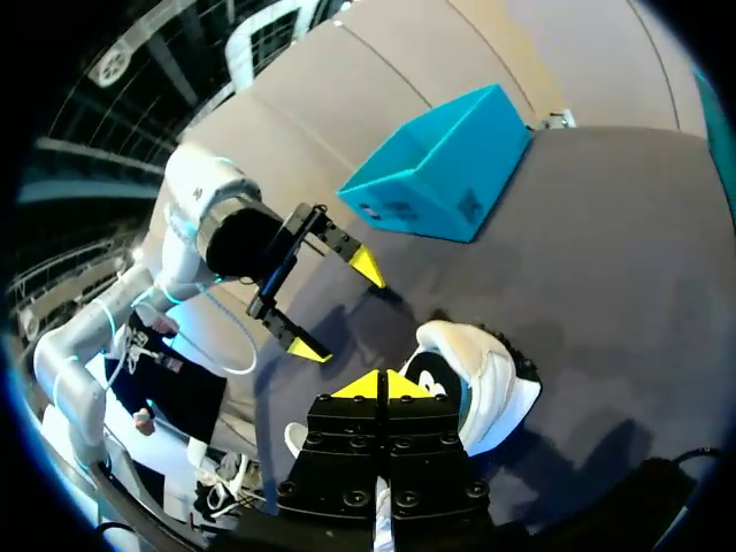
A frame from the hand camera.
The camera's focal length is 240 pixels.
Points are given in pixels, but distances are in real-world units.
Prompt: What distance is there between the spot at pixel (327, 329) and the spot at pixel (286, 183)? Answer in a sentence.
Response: Measured in 3D, the distance from the spot at pixel (327, 329) to the spot at pixel (286, 183) is 4 ft.

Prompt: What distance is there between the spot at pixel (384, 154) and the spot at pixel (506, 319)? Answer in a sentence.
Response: Measured in 3D, the distance from the spot at pixel (384, 154) to the spot at pixel (506, 319) is 2 ft.

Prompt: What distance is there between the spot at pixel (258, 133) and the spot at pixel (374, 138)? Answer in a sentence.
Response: Measured in 3D, the distance from the spot at pixel (258, 133) to the spot at pixel (374, 138) is 3 ft.

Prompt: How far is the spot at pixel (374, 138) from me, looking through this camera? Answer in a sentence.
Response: The spot at pixel (374, 138) is at a depth of 5 ft.

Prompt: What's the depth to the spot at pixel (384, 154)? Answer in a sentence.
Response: The z-distance from the camera to the spot at pixel (384, 154) is 2 ft.

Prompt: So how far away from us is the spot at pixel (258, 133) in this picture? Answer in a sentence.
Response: Measured from the camera, the spot at pixel (258, 133) is 4 ft away.

